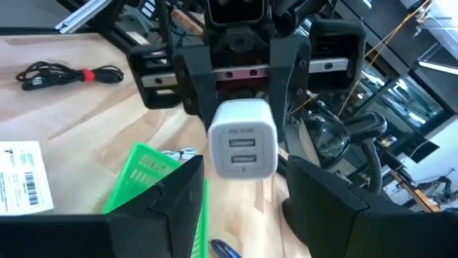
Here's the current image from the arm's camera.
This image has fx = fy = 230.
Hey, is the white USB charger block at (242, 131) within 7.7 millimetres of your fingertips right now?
no
